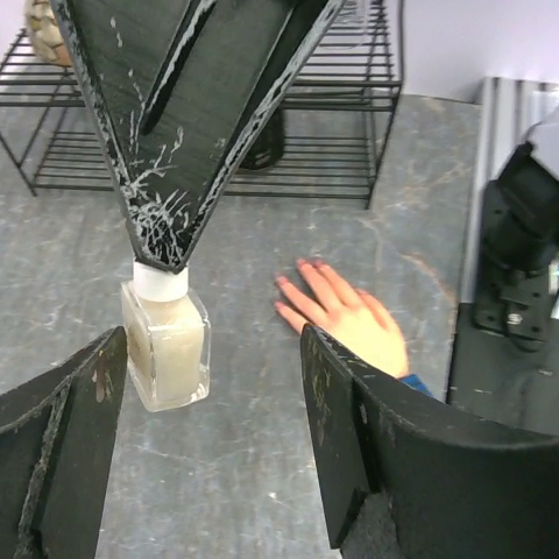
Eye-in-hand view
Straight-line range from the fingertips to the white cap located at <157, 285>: 3.1 centimeters.
